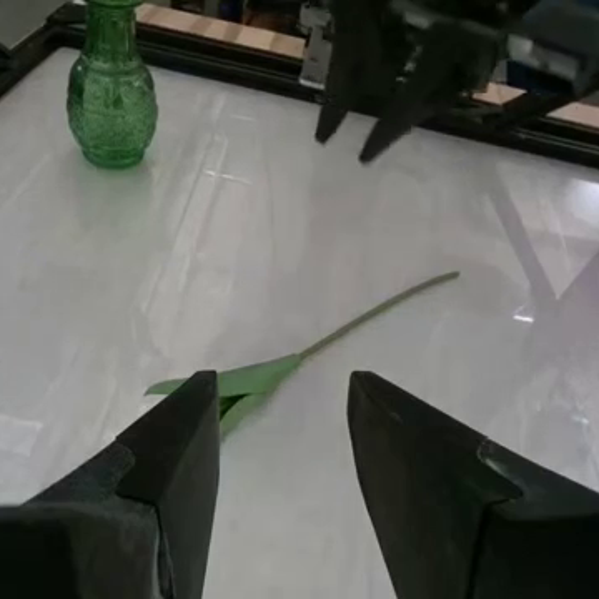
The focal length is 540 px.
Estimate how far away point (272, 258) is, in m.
0.416
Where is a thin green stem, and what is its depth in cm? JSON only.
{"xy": [435, 282], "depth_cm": 42.6}
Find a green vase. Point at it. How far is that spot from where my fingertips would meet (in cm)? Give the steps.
Where the fingertips would meet: at (285, 399), depth ≈ 11.0 cm
Green vase: at (113, 110), depth ≈ 42.5 cm
Ahead = object depth − fingertip depth = 42.5 − 11.0 = 31.5 cm
Right of the fingertips ≈ -10.6 cm
Down from the fingertips ≈ -17.3 cm
Straight-line distance = √(ahead² + right² + down²) = √(31.5² + (-10.6)² + (-17.3)²) = 37.5 cm
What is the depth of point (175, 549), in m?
0.066
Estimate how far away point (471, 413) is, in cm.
34.3
